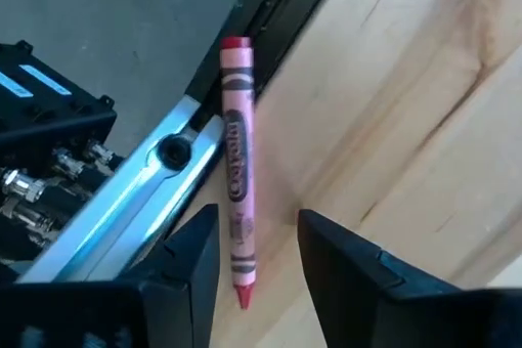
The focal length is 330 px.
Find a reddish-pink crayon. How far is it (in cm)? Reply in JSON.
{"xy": [238, 185], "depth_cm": 9.9}
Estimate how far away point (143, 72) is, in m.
0.584
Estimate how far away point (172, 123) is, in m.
0.099
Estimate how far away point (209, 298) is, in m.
0.085
